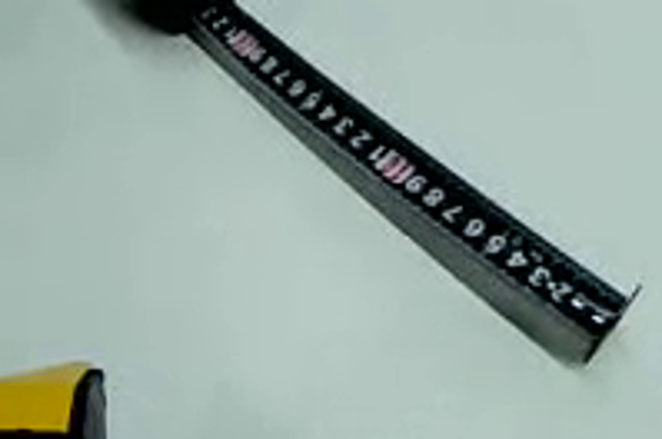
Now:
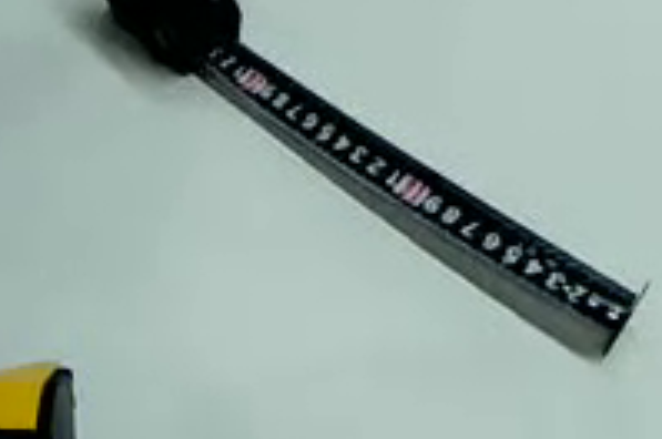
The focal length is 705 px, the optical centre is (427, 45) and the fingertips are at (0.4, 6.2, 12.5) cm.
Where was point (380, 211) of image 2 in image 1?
[363, 189]
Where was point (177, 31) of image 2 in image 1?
out of view
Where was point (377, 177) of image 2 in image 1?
[360, 152]
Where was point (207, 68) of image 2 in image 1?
[199, 27]
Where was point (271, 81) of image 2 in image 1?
[261, 44]
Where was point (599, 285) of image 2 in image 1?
[587, 284]
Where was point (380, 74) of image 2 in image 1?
[380, 46]
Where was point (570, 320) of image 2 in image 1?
[551, 321]
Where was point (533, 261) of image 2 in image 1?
[518, 252]
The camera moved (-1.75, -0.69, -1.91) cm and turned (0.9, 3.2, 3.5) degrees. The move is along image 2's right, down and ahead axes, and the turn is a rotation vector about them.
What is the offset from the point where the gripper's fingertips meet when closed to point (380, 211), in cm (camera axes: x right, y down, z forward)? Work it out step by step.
Same point in image 1: (363, 189)
Lens distortion: small
With the camera's turn undone = (363, 189) rotated by (-0.9, -3.2, -3.5) degrees = (332, 206)
Parallax in x = 332 - 380 = -48 px
Pixels from centre = 332 - 427 = -95 px
Depth = (focal length · move right - pixels from centre · move ahead) / parallax = (705 · (-1.75) - (-95) · (-1.91)) / (-48) = (-1233.75 - 181.45) / (-48) = -1415.2 / (-48) = 29.5 cm
Right of the camera ≈ -2.0 cm
Down from the camera ≈ 7.1 cm
From the fingertips = (right, down, depth) - fingertips = (-2.0, 7.1, 29.5) - (0.4, 6.2, 12.5) = (-2.4, 0.9, 17.0) cm
Would the fingertips close on that exact spot? no
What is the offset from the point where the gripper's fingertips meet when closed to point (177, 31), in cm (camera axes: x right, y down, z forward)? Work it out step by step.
Same point in image 1: out of view, so can't triangulate
Depth ≈ 33.3 cm
Right of the camera ≈ -12.3 cm
Down from the camera ≈ -0.7 cm
From the fingertips = (right, down, depth) - fingertips = (-12.3, -0.7, 33.3) - (0.4, 6.2, 12.5) = (-12.7, -6.9, 20.8) cm
Would the fingertips close on that exact spot? no
